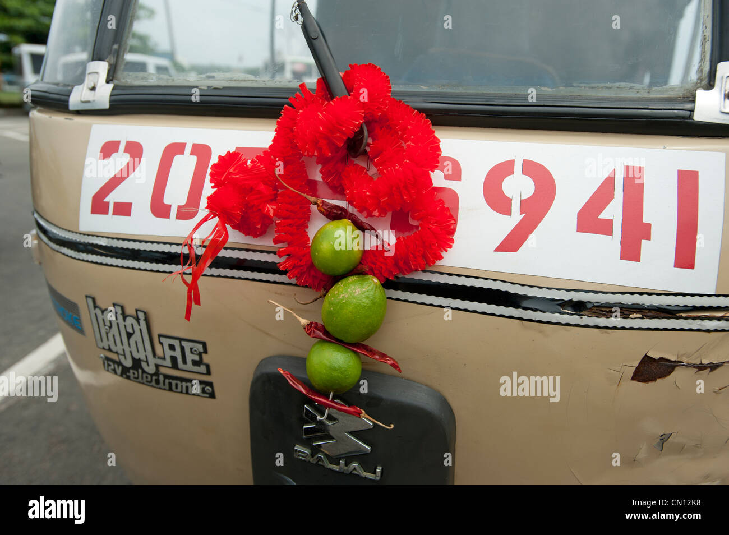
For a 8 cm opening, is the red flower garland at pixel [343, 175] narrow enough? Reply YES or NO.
NO
